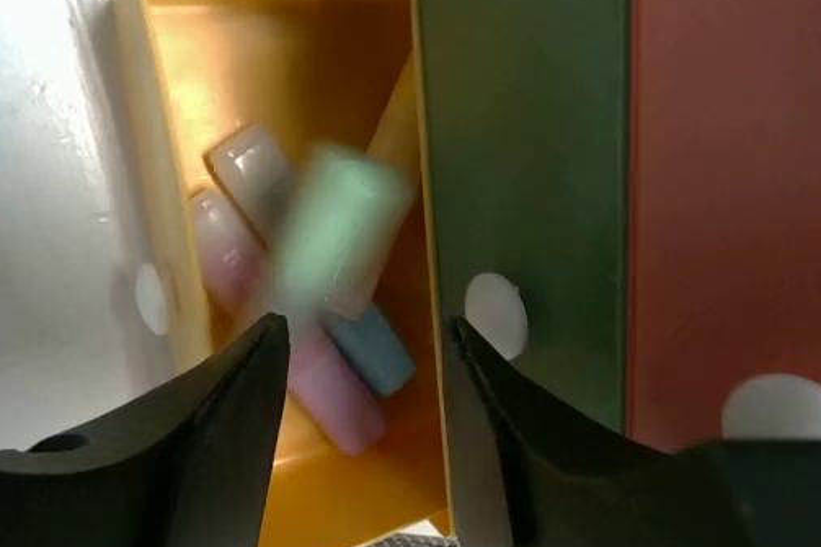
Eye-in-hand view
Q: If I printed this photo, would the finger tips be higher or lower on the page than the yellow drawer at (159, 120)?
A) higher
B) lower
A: B
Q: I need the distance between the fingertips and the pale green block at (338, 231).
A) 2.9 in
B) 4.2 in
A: A
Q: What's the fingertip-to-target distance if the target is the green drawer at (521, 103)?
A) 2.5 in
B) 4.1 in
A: A
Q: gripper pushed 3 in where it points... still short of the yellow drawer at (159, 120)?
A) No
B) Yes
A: A
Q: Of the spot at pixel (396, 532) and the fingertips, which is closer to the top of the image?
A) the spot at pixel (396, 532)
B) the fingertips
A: B
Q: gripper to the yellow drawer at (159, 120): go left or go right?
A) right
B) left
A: B
